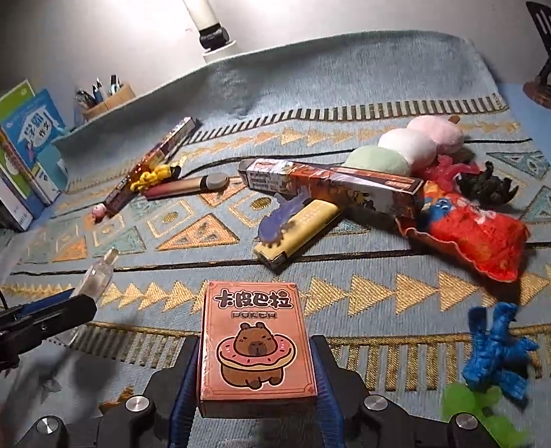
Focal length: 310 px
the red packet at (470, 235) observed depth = 16 centimeters
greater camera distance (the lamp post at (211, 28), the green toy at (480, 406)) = the lamp post
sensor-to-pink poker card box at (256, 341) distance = 10 centimeters
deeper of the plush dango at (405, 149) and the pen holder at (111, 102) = the pen holder
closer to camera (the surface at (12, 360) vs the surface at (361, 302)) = the surface at (12, 360)
